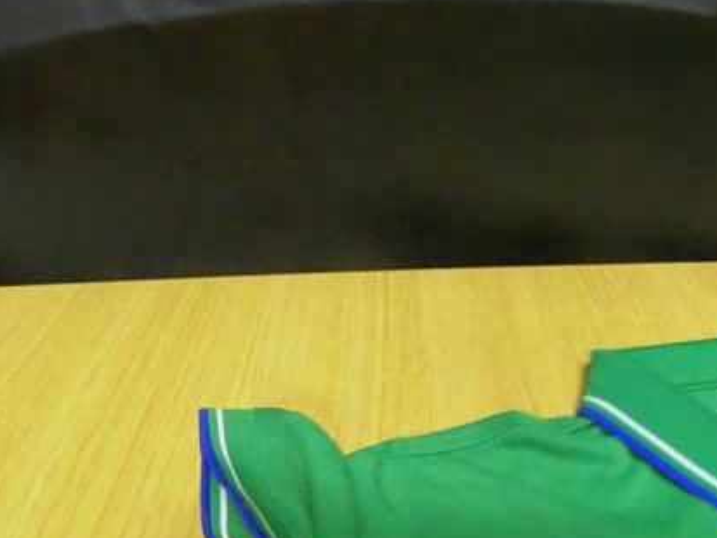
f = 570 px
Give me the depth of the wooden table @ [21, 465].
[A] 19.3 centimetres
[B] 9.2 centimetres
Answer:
[A]
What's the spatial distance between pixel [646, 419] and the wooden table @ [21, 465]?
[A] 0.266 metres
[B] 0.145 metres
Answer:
[A]
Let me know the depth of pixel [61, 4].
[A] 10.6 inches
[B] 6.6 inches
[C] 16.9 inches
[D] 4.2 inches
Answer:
[A]
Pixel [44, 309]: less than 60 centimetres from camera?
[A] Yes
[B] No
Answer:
[A]
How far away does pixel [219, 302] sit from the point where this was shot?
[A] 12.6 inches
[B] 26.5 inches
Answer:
[A]
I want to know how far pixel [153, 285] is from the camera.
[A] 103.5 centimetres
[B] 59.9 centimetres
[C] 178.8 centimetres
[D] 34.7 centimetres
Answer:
[D]
